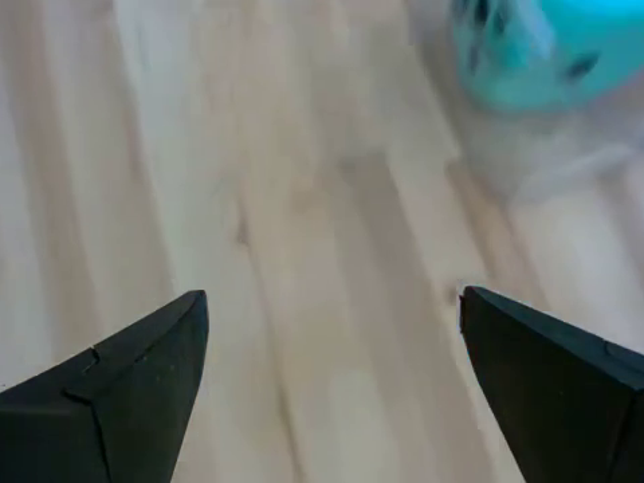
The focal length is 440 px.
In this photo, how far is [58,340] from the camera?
0.748 ft

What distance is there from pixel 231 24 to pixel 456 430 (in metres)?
0.27

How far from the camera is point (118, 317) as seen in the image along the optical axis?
23.2 centimetres

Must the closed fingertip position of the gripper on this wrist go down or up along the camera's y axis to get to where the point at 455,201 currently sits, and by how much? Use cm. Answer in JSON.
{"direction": "up", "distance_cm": 4.1}

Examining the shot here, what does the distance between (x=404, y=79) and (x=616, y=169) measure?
0.442ft

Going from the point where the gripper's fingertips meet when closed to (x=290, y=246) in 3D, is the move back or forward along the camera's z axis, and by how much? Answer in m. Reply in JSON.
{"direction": "forward", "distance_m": 0.134}

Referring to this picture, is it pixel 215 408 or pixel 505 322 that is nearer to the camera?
pixel 505 322

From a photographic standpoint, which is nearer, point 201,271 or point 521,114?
point 201,271

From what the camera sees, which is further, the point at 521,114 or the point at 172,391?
the point at 521,114

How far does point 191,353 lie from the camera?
0.09 m

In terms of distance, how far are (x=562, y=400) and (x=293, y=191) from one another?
193mm

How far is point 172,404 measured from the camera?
8.3cm

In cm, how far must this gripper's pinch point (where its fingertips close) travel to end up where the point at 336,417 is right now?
13.8

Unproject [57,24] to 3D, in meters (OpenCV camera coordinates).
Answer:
(-0.166, -0.136, 0.266)

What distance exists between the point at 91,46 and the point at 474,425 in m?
0.31

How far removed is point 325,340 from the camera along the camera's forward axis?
0.768 feet

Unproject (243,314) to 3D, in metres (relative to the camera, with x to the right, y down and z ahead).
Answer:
(-0.042, 0.039, 0.235)

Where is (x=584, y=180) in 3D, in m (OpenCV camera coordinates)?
(0.152, -0.036, 0.259)

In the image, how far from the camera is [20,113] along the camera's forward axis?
0.25 meters

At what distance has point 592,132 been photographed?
10.47 inches

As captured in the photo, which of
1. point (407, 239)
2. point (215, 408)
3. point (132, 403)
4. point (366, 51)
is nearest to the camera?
point (132, 403)

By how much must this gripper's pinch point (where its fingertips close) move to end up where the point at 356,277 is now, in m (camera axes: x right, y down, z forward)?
(0.012, 0.001, 0.132)

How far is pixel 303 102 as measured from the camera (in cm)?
26.2

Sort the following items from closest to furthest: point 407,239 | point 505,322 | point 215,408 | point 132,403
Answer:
point 132,403
point 505,322
point 215,408
point 407,239

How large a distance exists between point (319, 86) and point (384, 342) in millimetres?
154

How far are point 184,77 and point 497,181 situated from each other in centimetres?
19.6

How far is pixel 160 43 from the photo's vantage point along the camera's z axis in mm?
266
